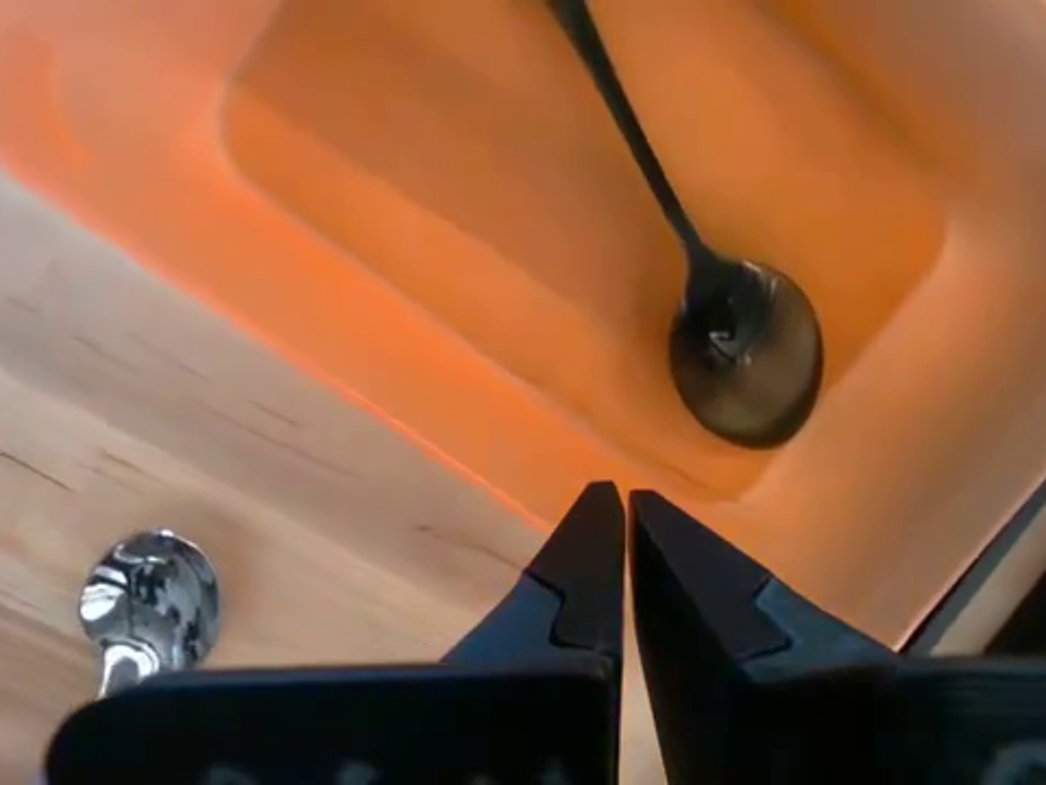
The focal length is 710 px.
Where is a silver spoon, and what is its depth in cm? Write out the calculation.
Pixel: (149, 600)
Edges: (83, 623), (219, 592)
Apparent span = √((219 − 83)² + (623 − 592)²) = 139 px
Actual span ≈ 3.3 cm
Distance = focal length × actual span ÷ apparent span = 710 × 3.3 ÷ 139 = 16.9 cm
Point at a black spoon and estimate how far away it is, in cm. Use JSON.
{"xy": [702, 271], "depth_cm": 17.9}
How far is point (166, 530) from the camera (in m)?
0.182
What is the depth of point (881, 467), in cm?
17.8
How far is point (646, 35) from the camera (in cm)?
16.8
